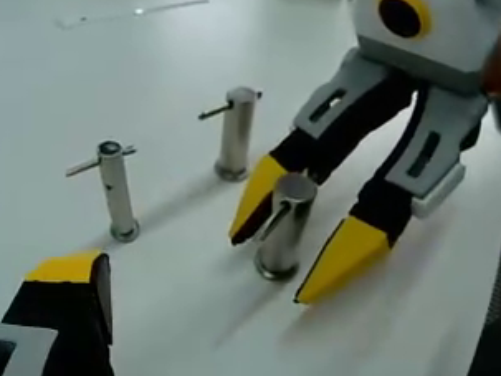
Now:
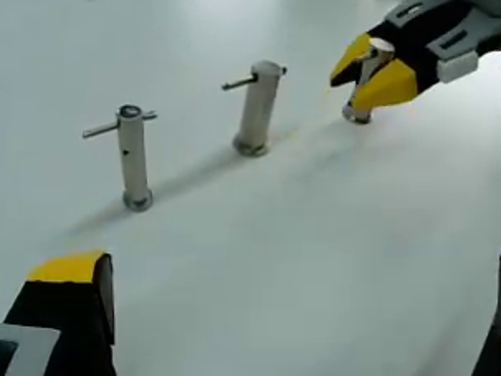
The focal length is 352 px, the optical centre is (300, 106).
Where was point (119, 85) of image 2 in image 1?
[101, 115]
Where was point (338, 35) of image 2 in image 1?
[314, 50]
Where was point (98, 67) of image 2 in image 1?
[78, 97]
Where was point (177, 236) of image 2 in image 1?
[165, 264]
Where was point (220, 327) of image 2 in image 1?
[213, 350]
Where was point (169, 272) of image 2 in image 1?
[159, 300]
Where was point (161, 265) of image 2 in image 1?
[151, 294]
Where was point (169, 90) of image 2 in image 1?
[149, 118]
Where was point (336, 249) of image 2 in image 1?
hidden
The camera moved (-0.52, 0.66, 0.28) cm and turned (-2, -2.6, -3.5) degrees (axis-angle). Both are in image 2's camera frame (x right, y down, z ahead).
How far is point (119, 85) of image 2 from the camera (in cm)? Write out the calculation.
Match in image 1: (101, 115)
Lens distortion: too large to triangulate
Estimated depth ≈ 27.4 cm
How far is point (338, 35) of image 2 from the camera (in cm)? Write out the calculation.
Match in image 1: (314, 50)
Lens distortion: small
With the camera's turn undone = (314, 50) rotated by (2, 2.6, 3.5) degrees = (334, 39)
Shift in x = 334 − 338 = -4 px, too small to triangulate
Estimated depth ≈ 49.6 cm
